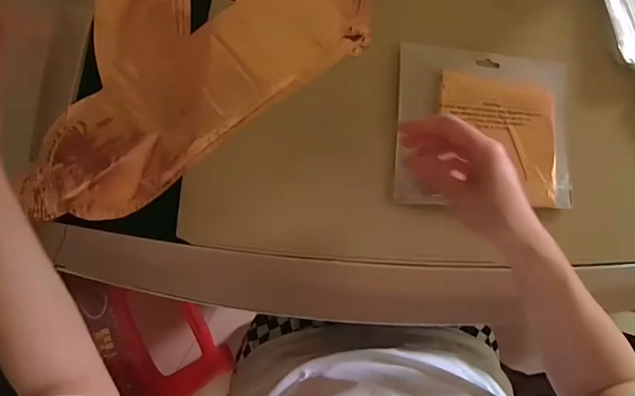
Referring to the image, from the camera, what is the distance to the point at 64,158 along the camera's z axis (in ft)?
1.45

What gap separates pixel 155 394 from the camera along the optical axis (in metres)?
0.75

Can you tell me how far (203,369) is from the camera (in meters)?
0.97

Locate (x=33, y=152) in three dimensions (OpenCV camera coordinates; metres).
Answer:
(-0.311, -0.038, 0.446)

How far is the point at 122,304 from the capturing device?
734mm

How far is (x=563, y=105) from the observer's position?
1.506 feet

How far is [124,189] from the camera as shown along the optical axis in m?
0.44

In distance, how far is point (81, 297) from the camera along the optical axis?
62.6 cm

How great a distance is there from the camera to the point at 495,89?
0.46m

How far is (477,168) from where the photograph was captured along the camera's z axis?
0.34 meters

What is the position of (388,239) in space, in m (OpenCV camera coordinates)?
(0.070, 0.042, 0.460)

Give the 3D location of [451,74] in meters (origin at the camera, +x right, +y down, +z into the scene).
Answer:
(0.138, -0.124, 0.457)
